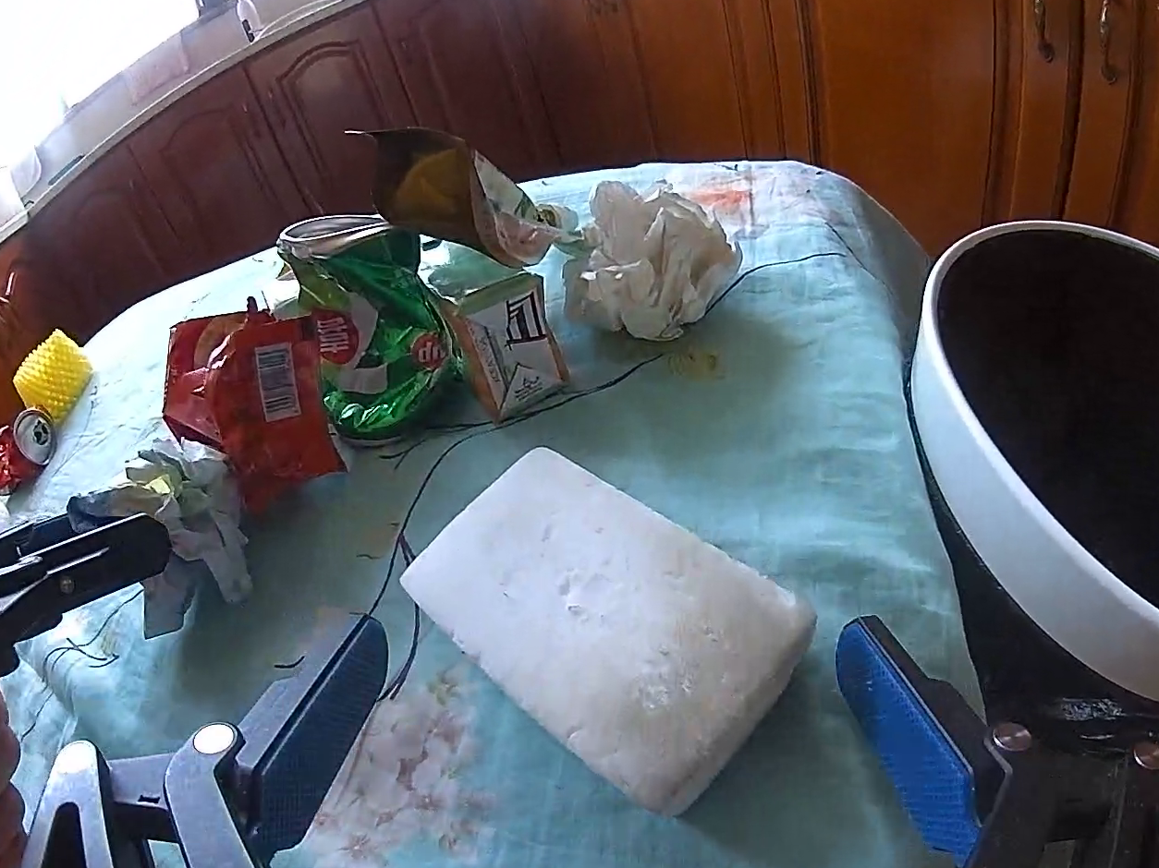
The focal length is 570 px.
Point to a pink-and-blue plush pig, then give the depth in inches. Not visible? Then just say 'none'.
none
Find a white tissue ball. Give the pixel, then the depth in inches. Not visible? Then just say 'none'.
<652, 267>, 7.4 inches
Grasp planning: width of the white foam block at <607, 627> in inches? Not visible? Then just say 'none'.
1.8
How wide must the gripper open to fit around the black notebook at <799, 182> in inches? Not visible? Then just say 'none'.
none
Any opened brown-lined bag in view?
yes
